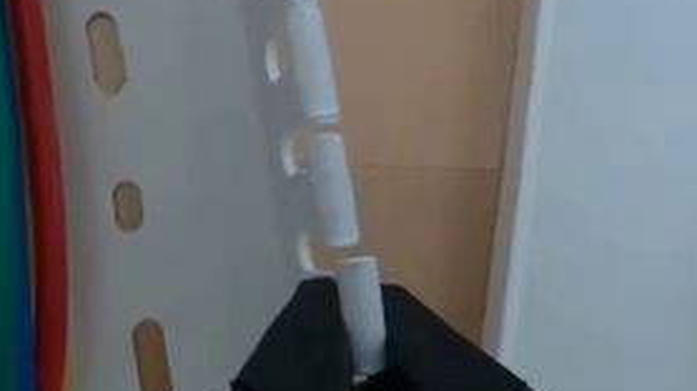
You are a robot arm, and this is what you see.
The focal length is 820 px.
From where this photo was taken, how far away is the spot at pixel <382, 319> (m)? 0.091 metres
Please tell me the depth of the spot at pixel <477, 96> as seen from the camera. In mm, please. 139 millimetres
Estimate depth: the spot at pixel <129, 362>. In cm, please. 11.6 centimetres
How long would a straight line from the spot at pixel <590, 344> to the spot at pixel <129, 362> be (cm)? 7.6 centimetres
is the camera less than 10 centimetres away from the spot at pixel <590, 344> nope
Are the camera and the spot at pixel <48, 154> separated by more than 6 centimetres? yep
